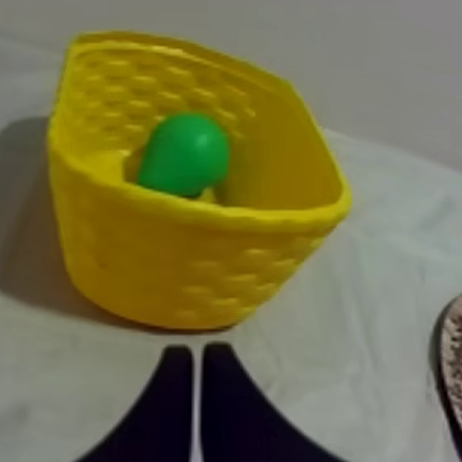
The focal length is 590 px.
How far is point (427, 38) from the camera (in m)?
0.628
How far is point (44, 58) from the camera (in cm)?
64.2
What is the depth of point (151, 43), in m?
0.472
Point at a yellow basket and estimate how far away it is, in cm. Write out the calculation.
Pixel: (177, 260)
Edges: (49, 154), (335, 224)
Size in the image = √((335 − 49)² + (224 − 154)²) = 294 px
True size ≈ 16.6 cm
Depth = focal length × true size / size in the image = 590 × 16.6 / 294 = 33.3 cm
